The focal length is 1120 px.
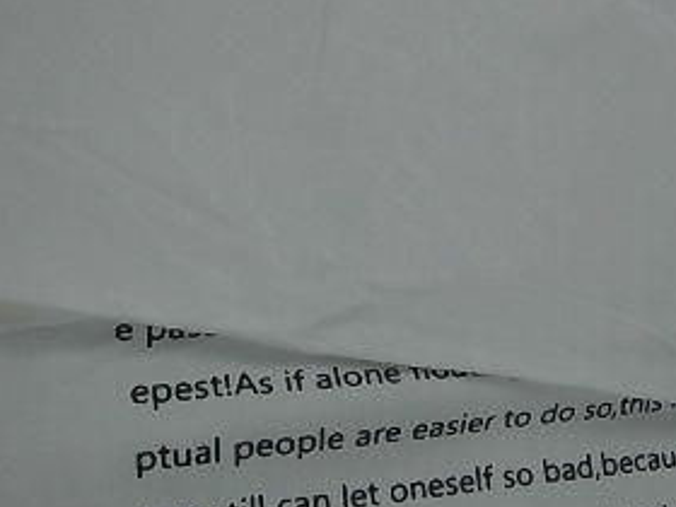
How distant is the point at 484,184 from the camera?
43.2 centimetres

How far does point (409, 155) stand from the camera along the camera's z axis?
0.426m

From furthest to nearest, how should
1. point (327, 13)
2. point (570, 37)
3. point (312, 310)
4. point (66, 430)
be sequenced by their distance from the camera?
point (570, 37), point (327, 13), point (312, 310), point (66, 430)

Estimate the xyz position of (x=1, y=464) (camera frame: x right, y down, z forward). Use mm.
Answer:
(-109, 68, 364)

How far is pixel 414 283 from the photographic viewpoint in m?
0.415

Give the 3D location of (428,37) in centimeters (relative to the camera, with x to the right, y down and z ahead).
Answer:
(3.5, -8.4, 43.9)

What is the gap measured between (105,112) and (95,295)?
65mm

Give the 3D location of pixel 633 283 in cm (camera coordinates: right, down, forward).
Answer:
(11.6, 1.2, 43.9)

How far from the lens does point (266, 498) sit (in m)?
0.386

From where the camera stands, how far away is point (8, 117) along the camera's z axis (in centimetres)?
38.8

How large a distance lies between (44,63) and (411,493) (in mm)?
200

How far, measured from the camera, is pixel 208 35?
414mm

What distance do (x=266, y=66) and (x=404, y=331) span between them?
110 millimetres

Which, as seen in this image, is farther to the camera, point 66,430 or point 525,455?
point 525,455

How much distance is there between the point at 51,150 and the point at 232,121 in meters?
0.065

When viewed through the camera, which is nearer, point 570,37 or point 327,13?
point 327,13

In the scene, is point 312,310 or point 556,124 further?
point 556,124

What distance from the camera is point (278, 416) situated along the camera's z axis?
390 mm

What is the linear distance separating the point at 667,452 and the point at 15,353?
0.248 m

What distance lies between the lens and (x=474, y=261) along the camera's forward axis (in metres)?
0.423

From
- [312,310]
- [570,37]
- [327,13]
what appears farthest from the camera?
[570,37]

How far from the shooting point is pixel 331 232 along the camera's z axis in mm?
410

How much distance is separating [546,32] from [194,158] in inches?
6.12
